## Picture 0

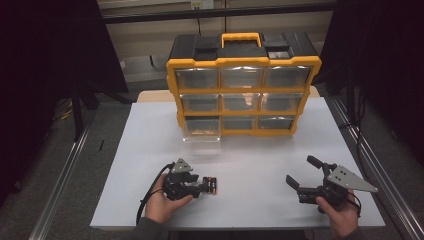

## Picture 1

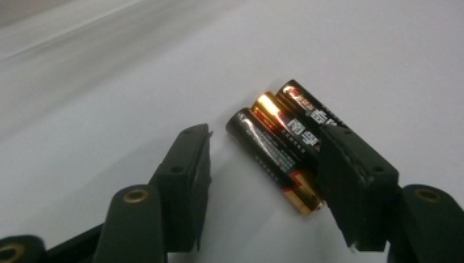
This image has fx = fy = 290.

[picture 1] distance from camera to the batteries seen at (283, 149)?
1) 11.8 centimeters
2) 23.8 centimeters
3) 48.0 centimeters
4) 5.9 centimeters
1) 11.8 centimeters
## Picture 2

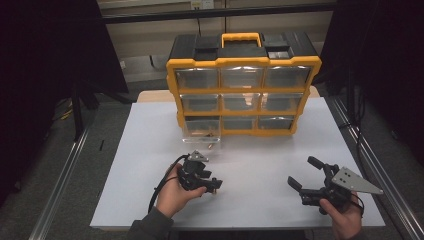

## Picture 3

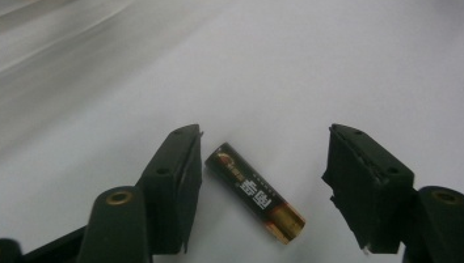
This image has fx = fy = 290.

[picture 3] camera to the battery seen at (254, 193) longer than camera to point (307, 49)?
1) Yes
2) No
2) No
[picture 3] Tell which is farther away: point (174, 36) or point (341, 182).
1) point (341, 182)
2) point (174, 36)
2) point (174, 36)
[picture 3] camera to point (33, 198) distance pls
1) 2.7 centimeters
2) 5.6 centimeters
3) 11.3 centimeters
3) 11.3 centimeters
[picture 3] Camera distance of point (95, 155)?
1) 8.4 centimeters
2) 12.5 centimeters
2) 12.5 centimeters
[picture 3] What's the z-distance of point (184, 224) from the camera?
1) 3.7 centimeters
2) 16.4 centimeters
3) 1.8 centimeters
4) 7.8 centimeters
4) 7.8 centimeters
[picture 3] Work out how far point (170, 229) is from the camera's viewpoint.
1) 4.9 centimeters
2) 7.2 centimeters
2) 7.2 centimeters
